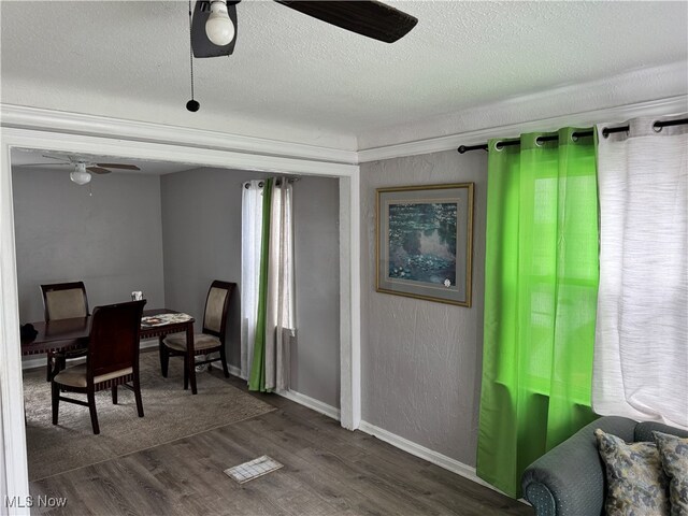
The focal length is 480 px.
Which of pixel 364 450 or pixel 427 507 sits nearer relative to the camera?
pixel 427 507

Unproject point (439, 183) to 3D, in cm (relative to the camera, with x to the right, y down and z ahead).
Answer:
(62, -48, 310)

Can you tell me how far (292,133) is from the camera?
3.25m

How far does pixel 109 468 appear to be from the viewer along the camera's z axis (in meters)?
3.27

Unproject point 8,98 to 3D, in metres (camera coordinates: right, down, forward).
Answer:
(-1.51, -0.72, 2.15)

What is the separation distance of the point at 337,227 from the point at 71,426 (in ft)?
8.89

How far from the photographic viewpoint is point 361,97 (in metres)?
2.51

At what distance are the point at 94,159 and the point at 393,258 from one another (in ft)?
7.38

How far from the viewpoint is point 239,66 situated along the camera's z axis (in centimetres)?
199

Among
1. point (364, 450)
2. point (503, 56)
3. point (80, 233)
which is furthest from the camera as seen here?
point (80, 233)

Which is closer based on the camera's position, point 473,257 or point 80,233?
point 473,257

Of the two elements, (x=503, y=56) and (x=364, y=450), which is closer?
(x=503, y=56)

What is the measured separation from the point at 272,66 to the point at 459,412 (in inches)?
92.2

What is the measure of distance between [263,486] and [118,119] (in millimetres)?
2320

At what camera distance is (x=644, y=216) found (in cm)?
217

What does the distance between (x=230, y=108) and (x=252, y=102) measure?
181 mm

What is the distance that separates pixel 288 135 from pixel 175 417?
2577 mm

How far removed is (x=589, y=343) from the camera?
7.82 ft

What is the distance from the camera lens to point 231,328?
210 inches

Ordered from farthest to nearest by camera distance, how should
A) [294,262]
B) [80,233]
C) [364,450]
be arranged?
[80,233] > [294,262] > [364,450]

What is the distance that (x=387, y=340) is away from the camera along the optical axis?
11.6 feet

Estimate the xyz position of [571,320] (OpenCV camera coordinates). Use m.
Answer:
(1.15, 0.32, 2.43)

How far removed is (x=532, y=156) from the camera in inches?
98.8
